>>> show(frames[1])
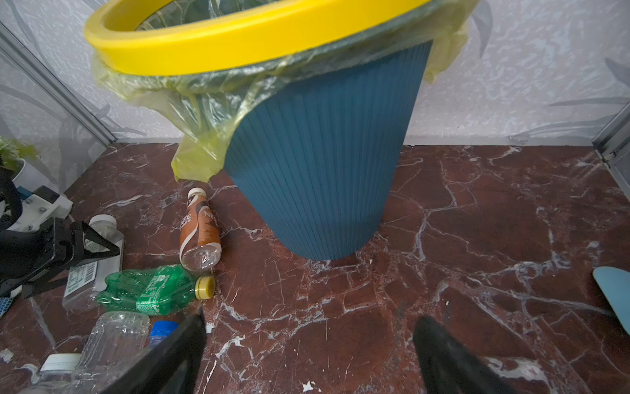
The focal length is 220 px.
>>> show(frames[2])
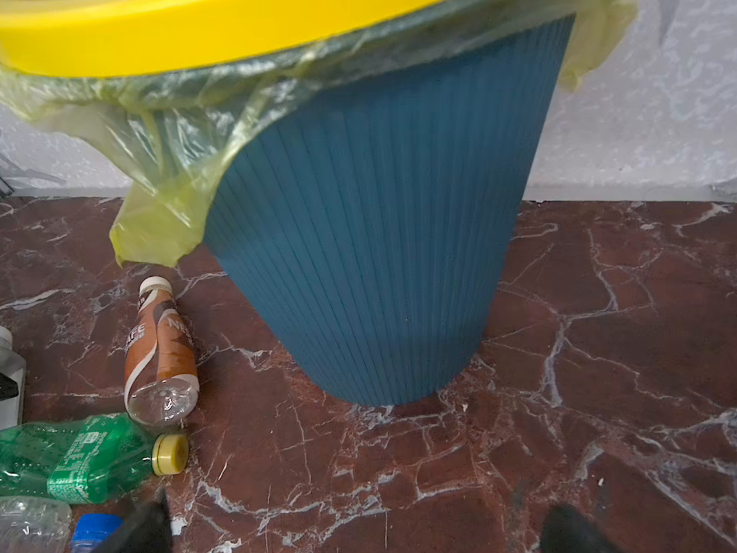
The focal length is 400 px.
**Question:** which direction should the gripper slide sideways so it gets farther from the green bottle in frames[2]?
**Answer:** right

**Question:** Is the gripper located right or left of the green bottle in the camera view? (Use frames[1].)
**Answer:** right

